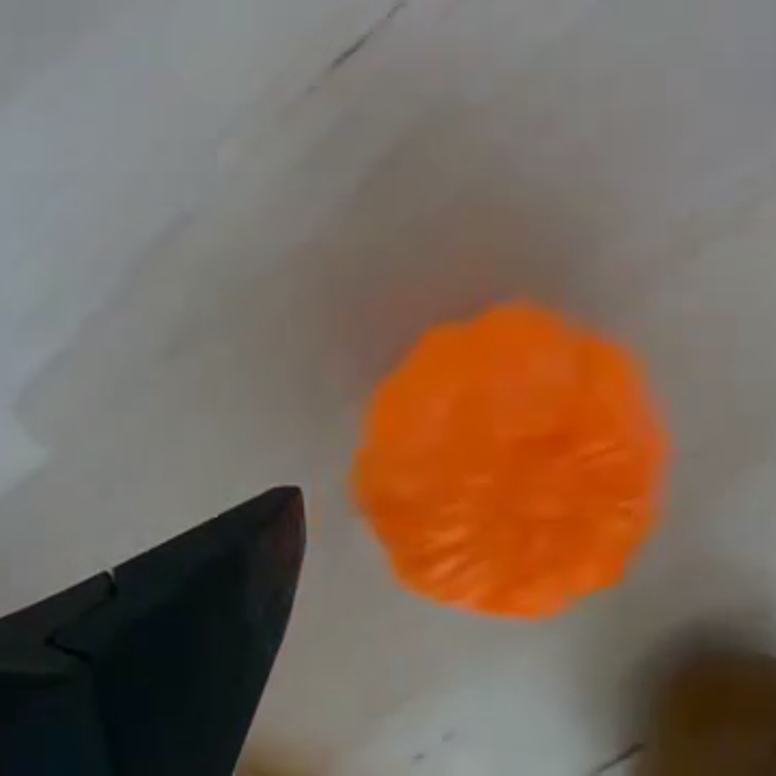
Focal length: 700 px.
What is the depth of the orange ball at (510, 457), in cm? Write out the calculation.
Actual size ~ 5.8 cm
Endpoints: (477, 608), (543, 311)
Size in pixels = sqrt((543 - 477)**2 + (608 - 311)**2) = 304 px
Distance = focal length * actual size / size in pixels = 700 * 5.8 / 304 = 13.4 cm
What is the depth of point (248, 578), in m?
0.09
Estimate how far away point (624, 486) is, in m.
0.13
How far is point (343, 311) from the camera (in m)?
0.14
